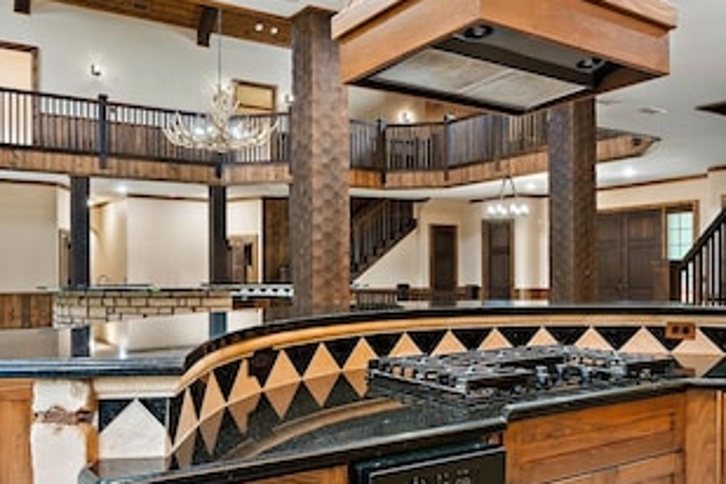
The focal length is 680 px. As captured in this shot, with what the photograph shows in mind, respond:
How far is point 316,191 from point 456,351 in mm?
2088

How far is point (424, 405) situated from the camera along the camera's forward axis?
1.78 metres

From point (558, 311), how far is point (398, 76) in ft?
4.05

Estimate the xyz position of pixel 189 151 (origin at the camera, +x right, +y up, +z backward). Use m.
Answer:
(-2.73, 1.40, -10.98)

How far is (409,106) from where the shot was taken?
15.1 meters

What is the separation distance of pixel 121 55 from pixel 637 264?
378 inches

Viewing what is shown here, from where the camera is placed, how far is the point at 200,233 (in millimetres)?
13878

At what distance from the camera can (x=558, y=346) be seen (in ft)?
8.92

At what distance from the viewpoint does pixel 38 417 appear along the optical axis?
1281 mm

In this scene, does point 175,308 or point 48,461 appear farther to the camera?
point 175,308

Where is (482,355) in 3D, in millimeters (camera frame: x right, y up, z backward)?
(436, -415, -2417)

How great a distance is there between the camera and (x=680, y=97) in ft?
21.4

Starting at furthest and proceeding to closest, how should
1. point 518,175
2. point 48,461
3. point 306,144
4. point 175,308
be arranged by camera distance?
point 518,175
point 175,308
point 306,144
point 48,461

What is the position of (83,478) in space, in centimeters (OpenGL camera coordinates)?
(-49, -42, -119)

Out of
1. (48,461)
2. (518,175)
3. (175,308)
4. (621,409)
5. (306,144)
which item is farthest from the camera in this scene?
(518,175)

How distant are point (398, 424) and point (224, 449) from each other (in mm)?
416

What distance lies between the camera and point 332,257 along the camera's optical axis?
14.8 ft

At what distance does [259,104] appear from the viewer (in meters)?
13.4

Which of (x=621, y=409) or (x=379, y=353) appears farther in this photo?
(x=379, y=353)

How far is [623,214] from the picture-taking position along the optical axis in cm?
1187

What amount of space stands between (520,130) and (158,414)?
904 centimetres

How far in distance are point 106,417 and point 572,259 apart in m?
5.12

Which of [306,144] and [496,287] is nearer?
[306,144]
